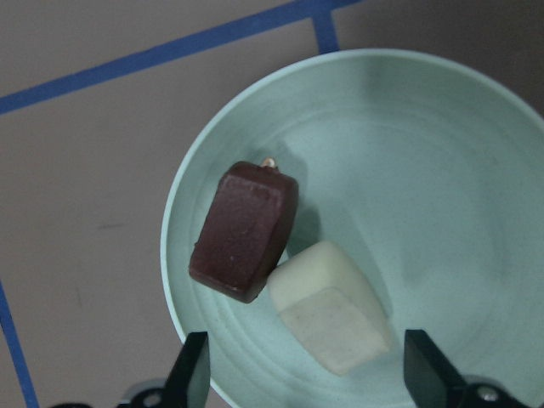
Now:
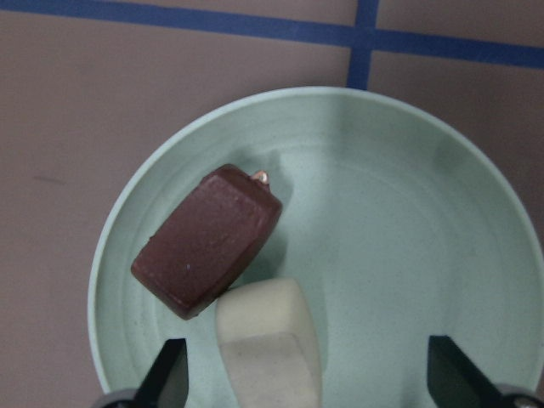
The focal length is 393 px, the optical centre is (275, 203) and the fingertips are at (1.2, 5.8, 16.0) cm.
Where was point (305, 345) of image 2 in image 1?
[351, 293]
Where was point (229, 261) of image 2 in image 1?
[263, 243]
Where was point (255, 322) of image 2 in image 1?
[300, 286]
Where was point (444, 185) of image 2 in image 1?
[442, 108]
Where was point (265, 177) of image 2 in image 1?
[272, 161]
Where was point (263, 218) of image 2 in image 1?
[280, 197]
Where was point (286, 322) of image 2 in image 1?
[326, 278]
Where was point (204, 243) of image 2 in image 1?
[238, 235]
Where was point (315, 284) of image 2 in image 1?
[356, 239]
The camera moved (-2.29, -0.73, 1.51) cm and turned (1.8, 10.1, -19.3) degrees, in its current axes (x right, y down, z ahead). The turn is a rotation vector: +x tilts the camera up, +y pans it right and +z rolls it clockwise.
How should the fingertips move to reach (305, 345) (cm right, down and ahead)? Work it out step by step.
In image 1: (351, 293)
Lens distortion: small
Without the rotation = (351, 293) rotated by (-1.8, -10.1, 19.3) degrees = (247, 313)
Parallax in x = 247 - 305 = -58 px
Pixels from centre = 247 - 275 = -28 px
Depth = (focal length * move right - pixels from centre * move ahead) / parallax = (393 * (-2.29) - (-28) * 1.51) / (-58) = (-899.97 - (-42.28)) / (-58) = -857.69 / (-58) = 14.8 cm
Right of the camera = (x - centre x) * depth / focal length = (305 - 275) * 14.8 / 393 = 1.1 cm
Down from the camera = (y - centre y) * depth / focal length = (345 - 203) * 14.8 / 393 = 5.3 cm
Offset = (right, down, depth) - fingertips = (1.1, 5.3, 14.8) - (1.2, 5.8, 16.0) = (-0.1, -0.5, -1.2) cm
Is that point where the fingertips would close? yes
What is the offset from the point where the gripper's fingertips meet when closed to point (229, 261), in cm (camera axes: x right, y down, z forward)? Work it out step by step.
In image 1: (263, 243)
Lens distortion: small
Without the rotation = (263, 243) rotated by (-1.8, -10.1, 19.3) degrees = (179, 238)
Parallax in x = 179 - 229 = -50 px
Pixels from centre = 179 - 275 = -96 px
Depth = (focal length * move right - pixels from centre * move ahead) / parallax = (393 * (-2.29) - (-96) * 1.51) / (-50) = (-899.97 - (-144.96)) / (-50) = -755.01 / (-50) = 15.1 cm
Right of the camera = (x - centre x) * depth / focal length = (229 - 275) * 15.1 / 393 = -1.8 cm
Down from the camera = (y - centre y) * depth / focal length = (261 - 203) * 15.1 / 393 = 2.2 cm
Offset = (right, down, depth) - fingertips = (-1.8, 2.2, 15.1) - (1.2, 5.8, 16.0) = (-3.0, -3.6, -0.9) cm
Is that point where the fingertips would close? no
